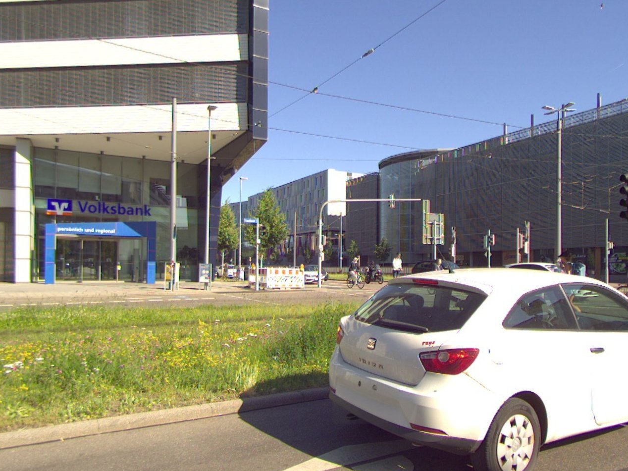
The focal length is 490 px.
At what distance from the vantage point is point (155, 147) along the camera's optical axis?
1250 inches

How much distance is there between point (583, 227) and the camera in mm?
70584

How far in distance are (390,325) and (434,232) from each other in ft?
114

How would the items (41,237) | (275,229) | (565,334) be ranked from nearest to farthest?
(565,334)
(41,237)
(275,229)

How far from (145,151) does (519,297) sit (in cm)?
3258

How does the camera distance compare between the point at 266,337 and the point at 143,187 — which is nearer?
the point at 266,337

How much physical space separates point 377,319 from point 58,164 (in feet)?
109

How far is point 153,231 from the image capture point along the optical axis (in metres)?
31.8

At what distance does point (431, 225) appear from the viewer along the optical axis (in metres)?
36.6

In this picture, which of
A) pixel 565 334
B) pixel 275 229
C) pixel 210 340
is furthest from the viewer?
pixel 275 229

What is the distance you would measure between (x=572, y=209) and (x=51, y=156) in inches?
2685

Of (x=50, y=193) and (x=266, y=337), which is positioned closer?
(x=266, y=337)

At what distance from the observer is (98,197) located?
32.5 meters

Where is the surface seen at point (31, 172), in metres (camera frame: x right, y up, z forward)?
(-17.83, 3.80, 30.86)

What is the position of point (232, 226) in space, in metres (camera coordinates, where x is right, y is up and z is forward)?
(-7.90, 0.82, 47.28)

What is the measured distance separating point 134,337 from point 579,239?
7572cm

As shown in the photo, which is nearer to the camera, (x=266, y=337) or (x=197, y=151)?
(x=266, y=337)

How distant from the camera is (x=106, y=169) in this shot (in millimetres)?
33256

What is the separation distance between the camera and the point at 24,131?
1109 inches

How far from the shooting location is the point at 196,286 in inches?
945

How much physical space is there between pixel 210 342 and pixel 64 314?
4.43m

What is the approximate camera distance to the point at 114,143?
3082 centimetres

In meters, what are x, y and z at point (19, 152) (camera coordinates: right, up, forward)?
(-17.21, 4.63, 28.63)
